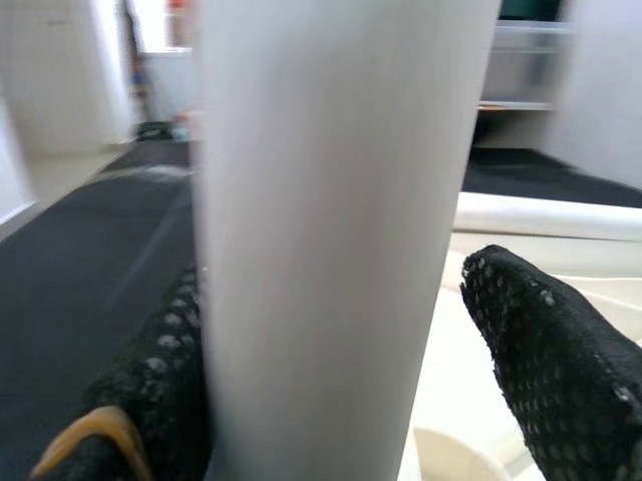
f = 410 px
Query: How far off is the leg at pixel (331,230) from whoever took this picture (cm)?
Result: 5.3 centimeters
Query: How far does the leg at pixel (331,230) sit from pixel (133,273) (cm)?
Result: 33.3 centimeters
Query: I'm trying to figure out if pixel (272,436) or pixel (133,273) is closer to the camera. Which?
Result: pixel (272,436)
Query: Give me the range from the camera to pixel (171,331). Use cm.
Result: 6.4 centimeters
Query: In this image, which is closer: pixel (325,214) or pixel (504,289)?
Result: pixel (325,214)
Query: distance from pixel (325,214) to pixel (306,468) (cm)?
Result: 4.1 centimeters
Query: How far into the scene is pixel (456,116), counting from the camera (cm)?
Result: 5.6 centimeters
